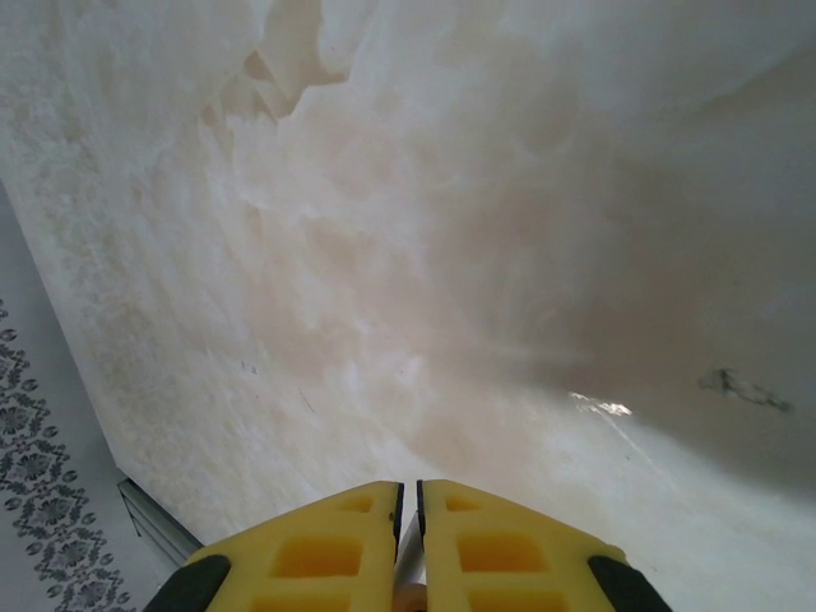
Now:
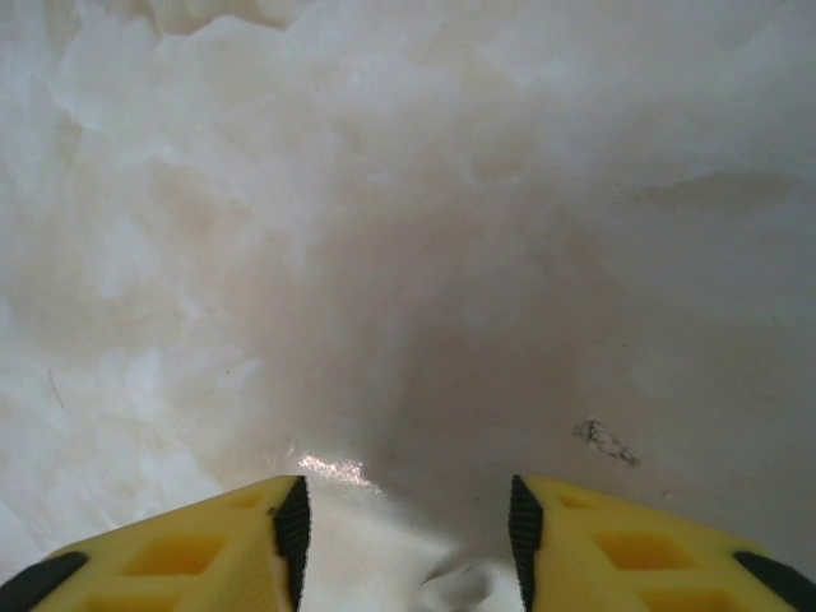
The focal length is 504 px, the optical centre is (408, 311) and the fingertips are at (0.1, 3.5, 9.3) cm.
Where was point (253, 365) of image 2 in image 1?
[416, 363]
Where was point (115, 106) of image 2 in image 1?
[270, 187]
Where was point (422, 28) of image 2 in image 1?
[441, 32]
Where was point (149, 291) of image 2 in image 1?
[333, 319]
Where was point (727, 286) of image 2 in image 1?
out of view
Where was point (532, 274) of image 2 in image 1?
[612, 231]
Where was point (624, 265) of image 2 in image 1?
[707, 196]
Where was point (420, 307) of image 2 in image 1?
[523, 287]
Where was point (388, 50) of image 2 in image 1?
[423, 63]
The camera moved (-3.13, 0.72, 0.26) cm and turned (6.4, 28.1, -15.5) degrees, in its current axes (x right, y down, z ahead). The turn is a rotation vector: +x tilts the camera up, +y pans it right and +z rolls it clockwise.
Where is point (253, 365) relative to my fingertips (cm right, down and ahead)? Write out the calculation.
In image 1: (416, 363)
Lens distortion: small
Without the rotation = (416, 363) rotated by (-6.4, -28.1, 15.5) degrees = (123, 395)
Parallax in x = 123 − 253 = -130 px
Pixels from centre = 123 − 408 = -285 px
Depth = (focal length × move right − pixels from centre × move ahead) / parallax = (504 × (-3.13) − (-285) × 0.26) / (-130) = (-1577.52 − (-74.1)) / (-130) = -1503.42 / (-130) = 11.6 cm
Right of the camera = (x − centre x) × depth / focal length = (253 − 408) × 11.6 / 504 = -3.6 cm
Down from the camera = (y − centre y) × depth / focal length = (365 − 311) × 11.6 / 504 = 1.2 cm
Offset = (right, down, depth) − fingertips = (-3.6, 1.2, 11.6) − (0.1, 3.5, 9.3) = (-3.7, -2.3, 2.3) cm
Between the fingers? no
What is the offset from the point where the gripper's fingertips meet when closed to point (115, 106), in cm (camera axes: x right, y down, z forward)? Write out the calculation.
In image 1: (270, 187)
Lens distortion: small
Without the rotation = (270, 187) rotated by (-6.4, -28.1, 15.5) degrees = (-7, 139)
Parallax in x = -7 − 115 = -122 px
Pixels from centre = -7 − 408 = -415 px
Depth = (focal length × move right − pixels from centre × move ahead) / parallax = (504 × (-3.13) − (-415) × 0.26) / (-122) = (-1577.52 − (-107.9)) / (-122) = -1469.62 / (-122) = 12.0 cm
Right of the camera ≈ -7.1 cm
Down from the camera ≈ -5.0 cm
Offset = (right, down, depth) − fingertips = (-7.1, -5.0, 12.0) − (0.1, 3.5, 9.3) = (-7.2, -8.5, 2.7) cm
Between the fingers? no
